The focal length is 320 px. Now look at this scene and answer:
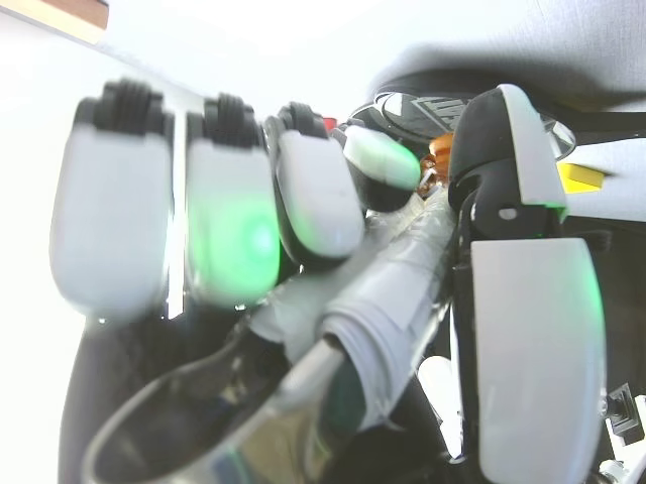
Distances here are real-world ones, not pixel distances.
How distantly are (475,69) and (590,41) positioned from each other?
4.8 centimetres

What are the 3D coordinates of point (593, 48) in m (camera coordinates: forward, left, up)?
(0.127, -0.114, 0.089)

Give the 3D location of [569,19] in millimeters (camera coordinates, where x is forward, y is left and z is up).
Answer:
(114, -93, 92)

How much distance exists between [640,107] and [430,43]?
0.404 feet

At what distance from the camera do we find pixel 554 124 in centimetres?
17.9

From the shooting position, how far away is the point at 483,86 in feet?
0.54

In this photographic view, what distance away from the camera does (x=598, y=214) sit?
46.1cm

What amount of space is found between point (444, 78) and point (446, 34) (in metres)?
0.03

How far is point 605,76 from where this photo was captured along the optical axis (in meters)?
0.14

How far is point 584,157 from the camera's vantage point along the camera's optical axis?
10.11 inches

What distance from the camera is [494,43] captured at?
13.6 cm

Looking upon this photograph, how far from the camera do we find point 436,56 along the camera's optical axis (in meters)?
0.15

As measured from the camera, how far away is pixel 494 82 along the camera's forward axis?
16.4 centimetres

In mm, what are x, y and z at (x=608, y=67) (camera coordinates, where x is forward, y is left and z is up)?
(136, -128, 88)

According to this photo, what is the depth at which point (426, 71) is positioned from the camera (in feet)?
0.55

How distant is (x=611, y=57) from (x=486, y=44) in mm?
54
